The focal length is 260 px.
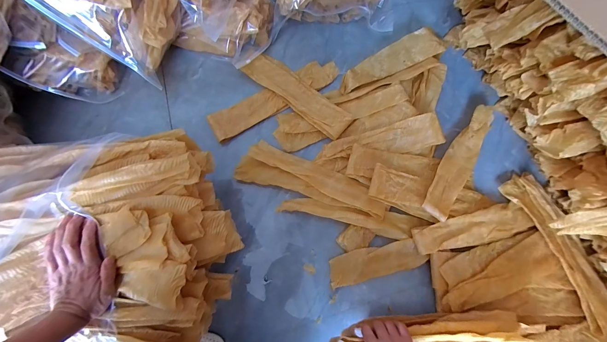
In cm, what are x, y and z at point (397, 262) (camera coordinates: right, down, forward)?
(21.0, 20.5, 57.2)

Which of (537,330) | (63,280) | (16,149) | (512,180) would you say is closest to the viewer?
(63,280)

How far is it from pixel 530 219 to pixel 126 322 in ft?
2.772

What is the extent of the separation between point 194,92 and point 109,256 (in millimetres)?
448

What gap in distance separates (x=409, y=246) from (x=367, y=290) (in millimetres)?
135

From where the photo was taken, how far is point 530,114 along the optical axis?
560mm

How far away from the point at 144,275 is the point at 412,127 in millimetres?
636

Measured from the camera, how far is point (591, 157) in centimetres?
52.3

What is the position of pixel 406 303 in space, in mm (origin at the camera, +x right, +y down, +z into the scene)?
(230, 295, 573)

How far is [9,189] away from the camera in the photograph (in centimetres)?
39.5

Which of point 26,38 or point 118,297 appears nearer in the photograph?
point 118,297

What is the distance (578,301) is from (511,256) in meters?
0.150

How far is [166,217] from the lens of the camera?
0.393 m

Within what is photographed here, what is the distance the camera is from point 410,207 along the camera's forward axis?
59.4 cm

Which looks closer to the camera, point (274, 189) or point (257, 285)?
point (257, 285)

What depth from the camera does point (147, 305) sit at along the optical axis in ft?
1.325

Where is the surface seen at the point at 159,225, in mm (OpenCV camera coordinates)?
(-219, 82, 389)

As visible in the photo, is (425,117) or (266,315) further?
(425,117)

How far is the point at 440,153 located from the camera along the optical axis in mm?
664

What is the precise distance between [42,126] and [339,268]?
784mm

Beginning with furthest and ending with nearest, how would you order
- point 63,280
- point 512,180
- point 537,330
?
point 512,180
point 537,330
point 63,280

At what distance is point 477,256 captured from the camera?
1.906ft

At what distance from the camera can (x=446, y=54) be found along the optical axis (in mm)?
769
